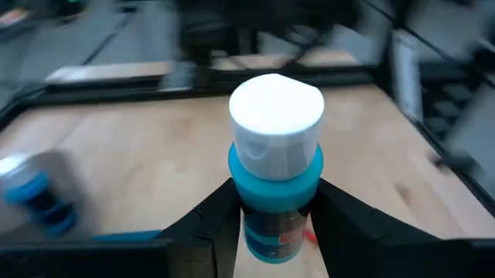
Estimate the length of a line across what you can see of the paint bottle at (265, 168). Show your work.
Physical span ≈ 3.0 cm
Edges: (230, 168), (322, 168)
Span in the image = 322 − 230 = 92 px
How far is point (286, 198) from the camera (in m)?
0.075
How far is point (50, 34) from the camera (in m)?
3.349
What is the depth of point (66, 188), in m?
0.313
